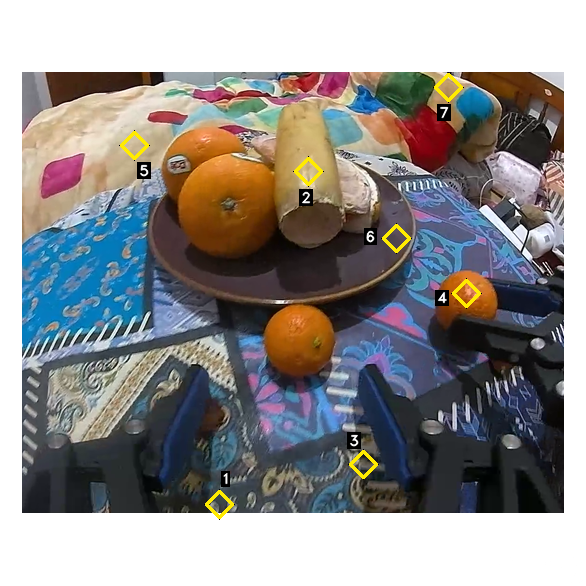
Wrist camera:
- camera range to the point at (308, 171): 133mm
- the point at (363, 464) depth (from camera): 109mm
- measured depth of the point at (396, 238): 186mm
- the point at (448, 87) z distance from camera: 449mm
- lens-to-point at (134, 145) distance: 379mm
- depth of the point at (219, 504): 95mm
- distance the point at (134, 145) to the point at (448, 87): 646mm
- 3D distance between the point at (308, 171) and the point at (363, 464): 139mm
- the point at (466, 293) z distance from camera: 128mm
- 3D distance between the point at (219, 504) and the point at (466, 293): 152mm
